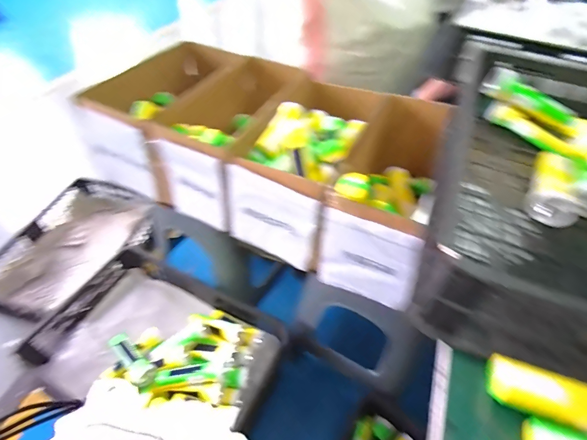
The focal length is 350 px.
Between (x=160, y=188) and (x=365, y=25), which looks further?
(x=365, y=25)

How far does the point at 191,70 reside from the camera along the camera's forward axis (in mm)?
1064

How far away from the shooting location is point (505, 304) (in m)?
0.352

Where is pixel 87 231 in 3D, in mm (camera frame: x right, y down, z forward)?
(-835, 45, 1423)

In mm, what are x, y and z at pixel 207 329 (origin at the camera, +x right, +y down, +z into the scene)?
(-248, 316, 1011)

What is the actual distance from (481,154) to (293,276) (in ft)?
2.371

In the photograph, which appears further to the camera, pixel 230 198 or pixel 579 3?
pixel 579 3

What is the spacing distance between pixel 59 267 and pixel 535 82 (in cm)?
160.0

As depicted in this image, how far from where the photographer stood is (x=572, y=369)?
1.285 feet

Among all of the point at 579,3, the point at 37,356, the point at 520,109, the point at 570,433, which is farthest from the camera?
the point at 579,3

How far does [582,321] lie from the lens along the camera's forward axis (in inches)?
13.44

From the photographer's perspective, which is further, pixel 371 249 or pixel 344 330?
pixel 344 330

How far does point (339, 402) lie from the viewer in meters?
1.015

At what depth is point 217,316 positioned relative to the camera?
107.0 cm

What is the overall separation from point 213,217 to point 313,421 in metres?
0.661

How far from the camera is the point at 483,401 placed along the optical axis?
0.378 m

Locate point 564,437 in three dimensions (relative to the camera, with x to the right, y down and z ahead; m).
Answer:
(0.258, 0.207, 0.335)

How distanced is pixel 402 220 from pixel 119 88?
0.761 m

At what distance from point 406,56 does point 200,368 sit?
108.6cm

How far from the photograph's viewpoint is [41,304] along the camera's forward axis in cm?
123.9

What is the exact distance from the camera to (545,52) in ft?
2.621

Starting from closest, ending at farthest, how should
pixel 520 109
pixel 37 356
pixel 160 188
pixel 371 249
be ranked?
1. pixel 371 249
2. pixel 520 109
3. pixel 160 188
4. pixel 37 356

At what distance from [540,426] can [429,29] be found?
105.4 cm
